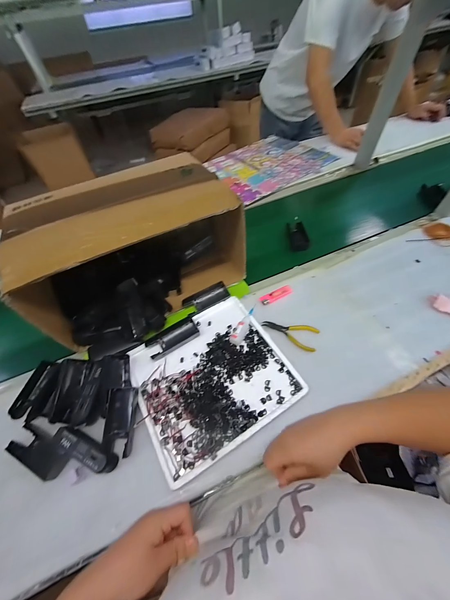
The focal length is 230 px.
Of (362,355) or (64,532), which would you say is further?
(362,355)

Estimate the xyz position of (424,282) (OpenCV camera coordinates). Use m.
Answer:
(0.462, -0.041, 0.527)

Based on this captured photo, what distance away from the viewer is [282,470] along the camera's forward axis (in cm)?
30.3

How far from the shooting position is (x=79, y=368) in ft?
1.44

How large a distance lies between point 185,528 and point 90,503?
172 millimetres

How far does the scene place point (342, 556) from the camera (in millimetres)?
174

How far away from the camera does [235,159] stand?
962 millimetres

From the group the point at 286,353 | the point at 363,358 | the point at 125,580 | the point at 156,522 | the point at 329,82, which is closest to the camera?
the point at 125,580

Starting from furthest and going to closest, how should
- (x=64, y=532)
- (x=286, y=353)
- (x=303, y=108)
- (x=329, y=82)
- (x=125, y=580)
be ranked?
(x=303, y=108) > (x=329, y=82) > (x=286, y=353) > (x=64, y=532) > (x=125, y=580)

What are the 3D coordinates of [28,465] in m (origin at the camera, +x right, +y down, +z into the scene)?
(-0.318, 0.268, 0.368)

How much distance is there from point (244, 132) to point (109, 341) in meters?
2.68

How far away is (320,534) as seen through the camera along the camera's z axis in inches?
7.50

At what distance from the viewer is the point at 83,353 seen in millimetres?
484

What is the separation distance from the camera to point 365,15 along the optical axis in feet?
2.71

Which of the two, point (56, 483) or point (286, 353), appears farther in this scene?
point (286, 353)

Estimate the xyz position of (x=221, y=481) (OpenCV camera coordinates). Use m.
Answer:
(-0.006, 0.284, 0.358)

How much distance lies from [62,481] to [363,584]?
42.0cm

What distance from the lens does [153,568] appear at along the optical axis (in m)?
0.26

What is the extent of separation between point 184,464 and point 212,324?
252 millimetres

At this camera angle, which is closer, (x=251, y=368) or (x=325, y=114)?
(x=251, y=368)

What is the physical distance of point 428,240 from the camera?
609 millimetres

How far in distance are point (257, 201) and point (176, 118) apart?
1.53m

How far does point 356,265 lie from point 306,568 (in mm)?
567
